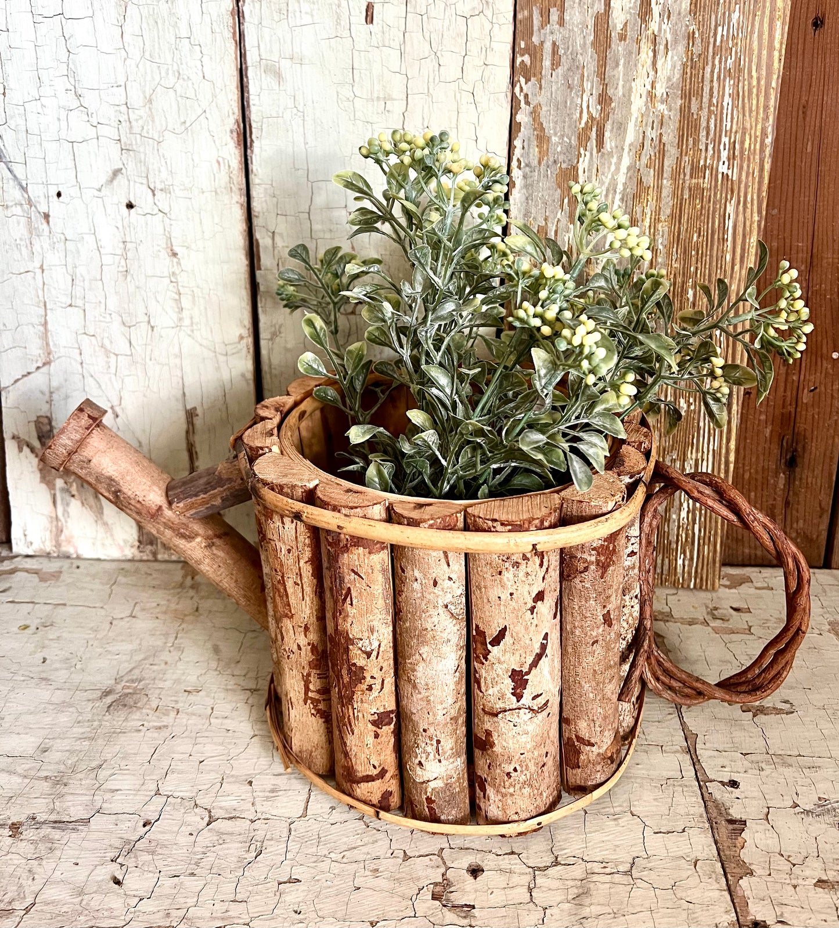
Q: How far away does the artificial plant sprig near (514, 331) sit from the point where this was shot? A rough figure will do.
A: 62 centimetres
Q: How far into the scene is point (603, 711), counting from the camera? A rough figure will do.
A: 61 centimetres
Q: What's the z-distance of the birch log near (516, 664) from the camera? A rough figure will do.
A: 58 centimetres
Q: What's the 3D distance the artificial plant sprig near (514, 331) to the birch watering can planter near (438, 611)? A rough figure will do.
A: 14 centimetres
